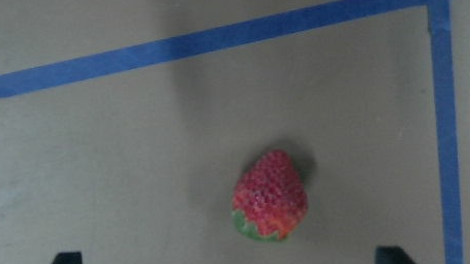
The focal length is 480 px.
[request] From this photo, how wide is the red strawberry? Round it.
[reply] Maybe 3 centimetres.
